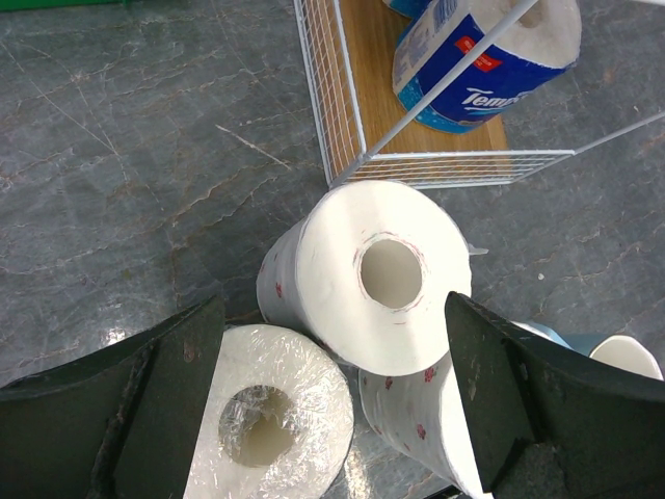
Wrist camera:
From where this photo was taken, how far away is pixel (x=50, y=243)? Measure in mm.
270 mm
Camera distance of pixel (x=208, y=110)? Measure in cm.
32 cm
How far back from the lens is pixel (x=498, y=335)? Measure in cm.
10 cm
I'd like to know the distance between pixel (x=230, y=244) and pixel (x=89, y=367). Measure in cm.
23 cm
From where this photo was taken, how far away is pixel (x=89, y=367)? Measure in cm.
8 cm
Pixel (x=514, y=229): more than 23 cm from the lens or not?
yep
